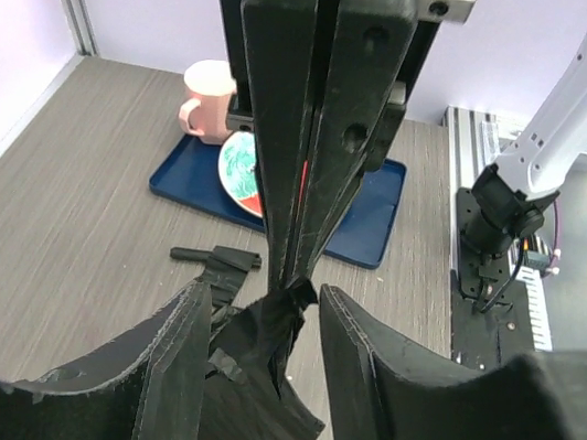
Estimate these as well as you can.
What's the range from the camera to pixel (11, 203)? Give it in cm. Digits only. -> 60.5
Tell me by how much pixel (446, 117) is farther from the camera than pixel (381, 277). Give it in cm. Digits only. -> 24.4
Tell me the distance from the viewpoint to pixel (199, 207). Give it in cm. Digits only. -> 62.8
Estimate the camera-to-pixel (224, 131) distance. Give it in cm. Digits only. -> 68.5
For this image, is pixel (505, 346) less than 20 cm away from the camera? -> No.
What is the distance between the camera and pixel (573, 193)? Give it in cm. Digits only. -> 73.4
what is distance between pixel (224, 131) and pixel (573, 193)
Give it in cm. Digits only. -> 58.1
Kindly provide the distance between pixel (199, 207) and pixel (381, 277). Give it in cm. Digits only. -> 27.7
